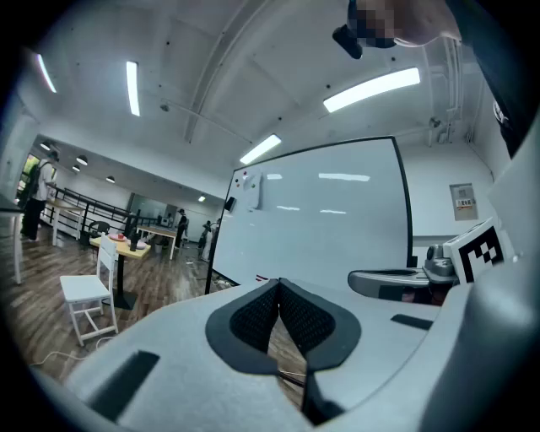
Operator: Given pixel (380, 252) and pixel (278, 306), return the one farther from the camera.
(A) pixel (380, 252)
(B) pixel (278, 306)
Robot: A
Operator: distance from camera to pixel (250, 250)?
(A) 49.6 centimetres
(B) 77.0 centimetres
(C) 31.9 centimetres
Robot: B
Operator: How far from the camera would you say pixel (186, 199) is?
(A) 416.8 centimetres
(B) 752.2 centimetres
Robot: A
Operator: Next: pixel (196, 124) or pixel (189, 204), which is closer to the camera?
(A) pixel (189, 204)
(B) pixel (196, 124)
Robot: B
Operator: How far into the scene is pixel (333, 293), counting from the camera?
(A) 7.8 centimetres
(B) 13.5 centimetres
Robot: A
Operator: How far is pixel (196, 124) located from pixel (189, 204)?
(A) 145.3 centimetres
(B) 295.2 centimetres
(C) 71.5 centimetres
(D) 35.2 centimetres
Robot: B
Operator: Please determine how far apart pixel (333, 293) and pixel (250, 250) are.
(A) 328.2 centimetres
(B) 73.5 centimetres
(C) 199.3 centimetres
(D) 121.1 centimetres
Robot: B
